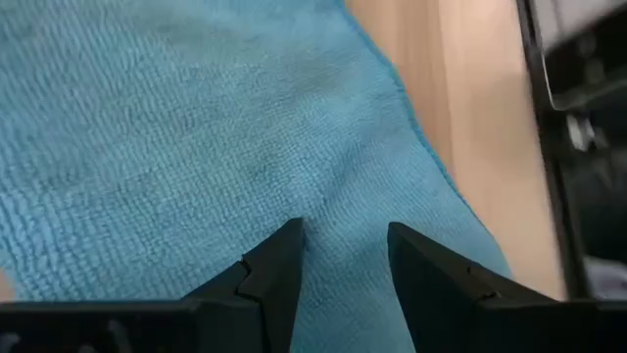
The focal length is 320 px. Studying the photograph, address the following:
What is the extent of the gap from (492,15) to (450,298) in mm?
132

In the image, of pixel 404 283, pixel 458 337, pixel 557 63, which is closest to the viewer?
pixel 458 337

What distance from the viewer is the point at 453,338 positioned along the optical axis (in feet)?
0.213

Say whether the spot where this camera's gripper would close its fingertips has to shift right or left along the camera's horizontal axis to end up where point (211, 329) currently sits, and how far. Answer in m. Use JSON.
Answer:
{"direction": "left", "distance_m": 0.023}

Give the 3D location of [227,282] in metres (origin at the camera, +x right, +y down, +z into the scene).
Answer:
(-0.018, 0.021, 0.065)

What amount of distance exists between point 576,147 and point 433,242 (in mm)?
100

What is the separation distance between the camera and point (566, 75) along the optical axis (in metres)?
0.146

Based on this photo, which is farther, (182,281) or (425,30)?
(425,30)

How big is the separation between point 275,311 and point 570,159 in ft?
0.455

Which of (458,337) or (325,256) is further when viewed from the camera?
(325,256)

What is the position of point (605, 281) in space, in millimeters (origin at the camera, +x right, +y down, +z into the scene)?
(112, 40, 122)

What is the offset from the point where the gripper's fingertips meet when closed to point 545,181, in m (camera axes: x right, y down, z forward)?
(0.082, -0.018, 0.017)

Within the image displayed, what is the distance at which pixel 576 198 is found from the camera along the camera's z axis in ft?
0.423

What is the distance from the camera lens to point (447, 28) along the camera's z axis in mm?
129

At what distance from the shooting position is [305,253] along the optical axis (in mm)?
104

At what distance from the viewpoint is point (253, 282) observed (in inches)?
2.55

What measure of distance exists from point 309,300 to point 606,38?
189mm

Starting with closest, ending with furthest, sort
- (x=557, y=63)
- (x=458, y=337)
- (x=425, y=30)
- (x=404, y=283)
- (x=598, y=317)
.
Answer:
(x=598, y=317) < (x=458, y=337) < (x=404, y=283) < (x=425, y=30) < (x=557, y=63)

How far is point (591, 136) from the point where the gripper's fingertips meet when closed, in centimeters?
12.4

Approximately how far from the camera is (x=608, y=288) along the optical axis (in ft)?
0.398

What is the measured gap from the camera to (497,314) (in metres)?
0.051

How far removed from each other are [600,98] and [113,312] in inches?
7.94

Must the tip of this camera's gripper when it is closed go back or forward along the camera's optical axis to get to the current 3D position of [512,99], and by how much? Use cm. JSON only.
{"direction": "forward", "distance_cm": 2.2}

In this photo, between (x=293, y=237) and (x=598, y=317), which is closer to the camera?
(x=598, y=317)

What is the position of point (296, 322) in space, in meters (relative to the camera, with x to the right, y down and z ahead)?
(-0.006, 0.045, 0.101)

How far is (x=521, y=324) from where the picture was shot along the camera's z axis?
0.151 ft

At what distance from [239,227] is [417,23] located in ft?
0.342
